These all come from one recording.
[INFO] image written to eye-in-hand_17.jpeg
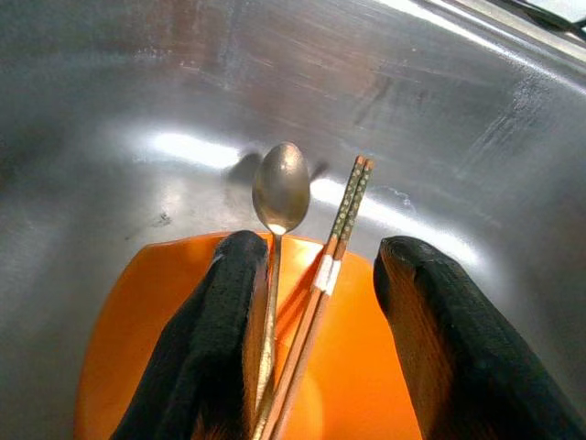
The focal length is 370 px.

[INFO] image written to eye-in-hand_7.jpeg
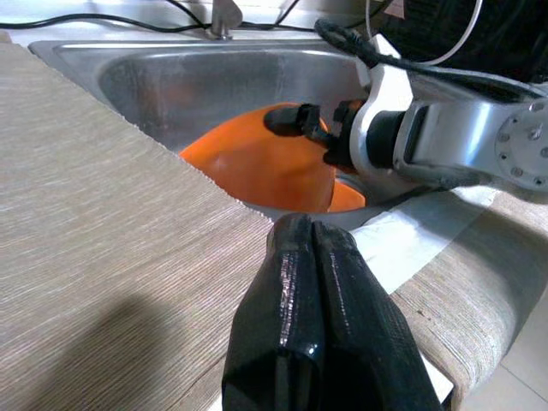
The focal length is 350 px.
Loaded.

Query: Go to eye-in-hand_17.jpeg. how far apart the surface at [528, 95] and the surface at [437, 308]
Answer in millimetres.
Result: 279
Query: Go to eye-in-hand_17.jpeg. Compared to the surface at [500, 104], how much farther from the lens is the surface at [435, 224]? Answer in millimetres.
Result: 78
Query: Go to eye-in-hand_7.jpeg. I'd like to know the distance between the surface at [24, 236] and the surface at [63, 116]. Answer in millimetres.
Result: 137
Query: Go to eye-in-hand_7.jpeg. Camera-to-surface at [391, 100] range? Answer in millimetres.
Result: 283
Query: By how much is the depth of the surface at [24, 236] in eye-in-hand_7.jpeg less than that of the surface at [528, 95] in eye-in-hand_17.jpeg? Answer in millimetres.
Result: 116
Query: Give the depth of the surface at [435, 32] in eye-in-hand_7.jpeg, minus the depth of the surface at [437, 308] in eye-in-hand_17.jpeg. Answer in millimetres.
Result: 569
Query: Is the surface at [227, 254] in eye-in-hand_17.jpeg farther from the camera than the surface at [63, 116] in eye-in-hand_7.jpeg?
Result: No
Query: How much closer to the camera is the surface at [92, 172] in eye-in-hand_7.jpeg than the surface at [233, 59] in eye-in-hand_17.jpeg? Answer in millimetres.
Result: 57
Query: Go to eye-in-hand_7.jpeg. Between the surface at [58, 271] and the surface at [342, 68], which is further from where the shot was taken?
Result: surface at [342, 68]
